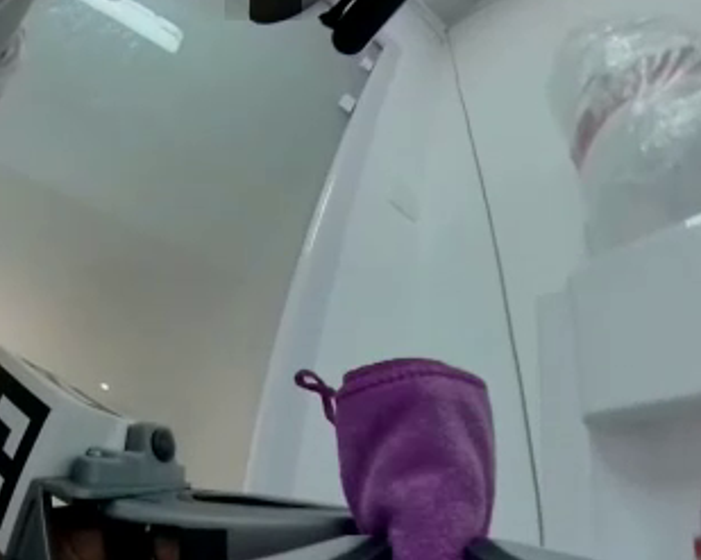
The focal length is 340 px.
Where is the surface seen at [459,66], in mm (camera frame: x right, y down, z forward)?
(428, -963, 1408)

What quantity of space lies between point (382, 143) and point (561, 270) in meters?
0.705

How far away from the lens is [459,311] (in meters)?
0.665

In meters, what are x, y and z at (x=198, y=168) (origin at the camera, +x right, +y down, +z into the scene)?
(-0.312, -0.232, 0.712)

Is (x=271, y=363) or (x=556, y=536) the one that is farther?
(x=271, y=363)

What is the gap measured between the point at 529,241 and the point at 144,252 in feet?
2.285

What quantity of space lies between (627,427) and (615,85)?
37.7 cm

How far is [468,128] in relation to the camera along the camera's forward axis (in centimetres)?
103.9

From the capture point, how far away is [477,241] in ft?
2.397

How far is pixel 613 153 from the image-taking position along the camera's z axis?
0.923 ft

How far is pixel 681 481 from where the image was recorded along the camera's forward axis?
104 mm

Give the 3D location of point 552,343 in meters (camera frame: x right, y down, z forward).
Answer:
(0.128, 0.037, 0.191)

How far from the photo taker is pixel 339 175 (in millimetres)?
878

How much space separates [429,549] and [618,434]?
144mm

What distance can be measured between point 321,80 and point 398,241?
0.600 metres

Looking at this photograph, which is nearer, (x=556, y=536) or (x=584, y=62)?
(x=556, y=536)

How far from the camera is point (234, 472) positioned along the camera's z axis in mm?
494

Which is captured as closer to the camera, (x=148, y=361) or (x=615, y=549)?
(x=615, y=549)

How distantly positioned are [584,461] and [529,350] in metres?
0.391

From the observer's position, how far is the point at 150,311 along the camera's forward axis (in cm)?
55.3

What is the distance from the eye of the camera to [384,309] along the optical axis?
761 mm

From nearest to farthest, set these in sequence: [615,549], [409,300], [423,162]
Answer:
1. [615,549]
2. [409,300]
3. [423,162]

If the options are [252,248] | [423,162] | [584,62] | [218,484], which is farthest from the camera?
[423,162]
